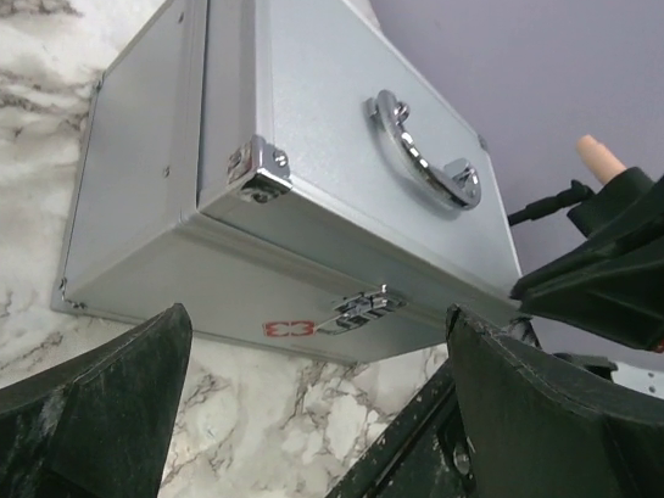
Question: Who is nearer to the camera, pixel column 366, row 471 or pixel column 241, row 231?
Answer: pixel column 241, row 231

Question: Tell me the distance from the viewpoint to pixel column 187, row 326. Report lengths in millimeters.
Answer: approx. 146 millimetres

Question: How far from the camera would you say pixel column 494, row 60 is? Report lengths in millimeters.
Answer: approx. 750 millimetres

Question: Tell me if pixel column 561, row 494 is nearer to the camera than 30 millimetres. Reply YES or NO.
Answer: NO

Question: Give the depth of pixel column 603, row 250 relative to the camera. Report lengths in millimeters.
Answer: approx. 264 millimetres

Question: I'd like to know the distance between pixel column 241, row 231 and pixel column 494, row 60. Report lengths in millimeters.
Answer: approx. 696 millimetres

